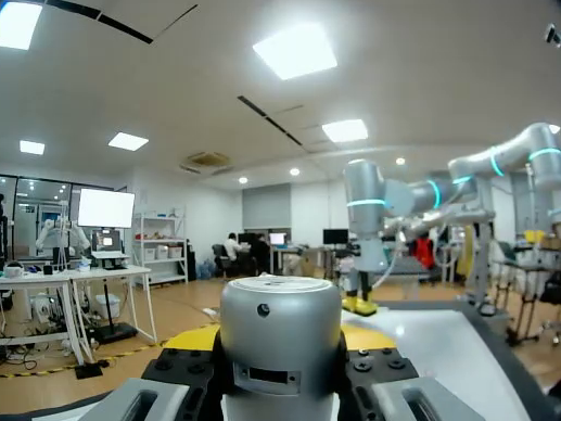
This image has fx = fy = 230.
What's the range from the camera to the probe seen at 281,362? approximately 6.8 centimetres
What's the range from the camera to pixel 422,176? approximately 475.1 centimetres
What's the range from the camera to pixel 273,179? approximately 569.7 centimetres
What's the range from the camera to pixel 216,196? approximately 611.6 centimetres
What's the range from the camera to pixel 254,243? approximately 580.0 centimetres
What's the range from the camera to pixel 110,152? approximately 332.1 centimetres
